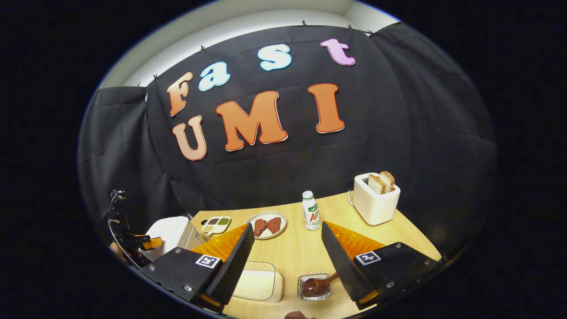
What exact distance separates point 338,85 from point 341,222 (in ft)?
2.602

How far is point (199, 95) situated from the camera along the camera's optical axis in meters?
0.701

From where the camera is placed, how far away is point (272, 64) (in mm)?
631

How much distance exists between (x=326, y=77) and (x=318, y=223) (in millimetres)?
842

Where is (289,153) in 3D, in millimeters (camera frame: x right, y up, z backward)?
(24, 54, -787)

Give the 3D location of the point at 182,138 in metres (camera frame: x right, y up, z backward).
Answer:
(-0.728, 0.198, -0.796)

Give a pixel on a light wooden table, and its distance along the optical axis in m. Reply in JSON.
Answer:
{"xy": [292, 252], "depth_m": 0.414}

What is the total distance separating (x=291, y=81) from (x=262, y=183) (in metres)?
0.700

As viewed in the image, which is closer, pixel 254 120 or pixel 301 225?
pixel 301 225

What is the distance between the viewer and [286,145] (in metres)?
0.774

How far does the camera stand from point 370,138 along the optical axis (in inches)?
28.15

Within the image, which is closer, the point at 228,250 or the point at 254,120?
the point at 228,250

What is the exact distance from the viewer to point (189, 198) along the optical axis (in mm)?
972

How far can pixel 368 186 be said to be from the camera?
0.458 m

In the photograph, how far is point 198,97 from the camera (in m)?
0.705

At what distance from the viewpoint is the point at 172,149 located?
82.4cm

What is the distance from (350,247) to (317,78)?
83.8cm

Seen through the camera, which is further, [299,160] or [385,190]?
[299,160]

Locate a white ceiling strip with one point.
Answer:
[248, 24]
